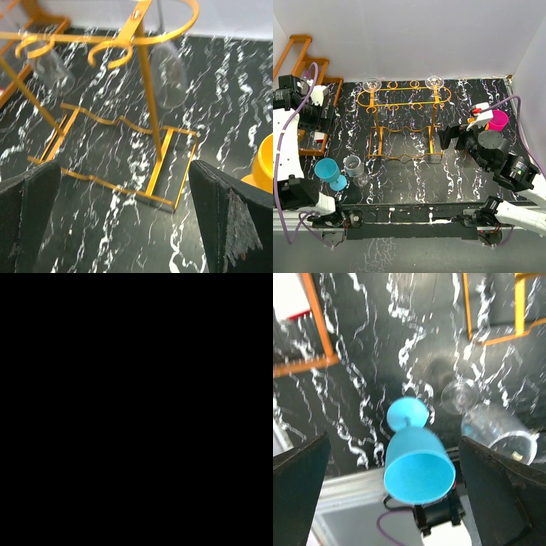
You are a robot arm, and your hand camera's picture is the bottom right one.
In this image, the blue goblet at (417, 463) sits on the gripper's right.
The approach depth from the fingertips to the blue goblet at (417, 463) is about 63 mm.
